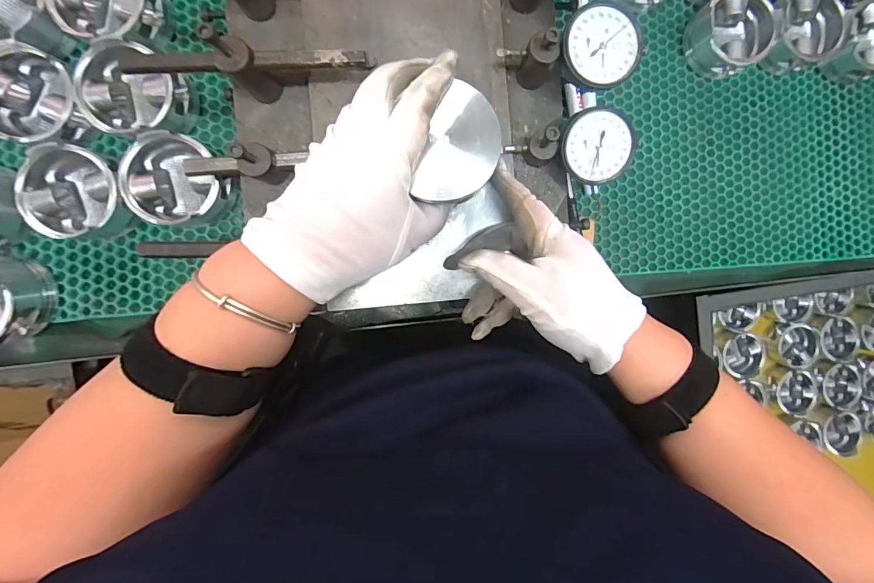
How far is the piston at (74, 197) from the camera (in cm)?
39.7
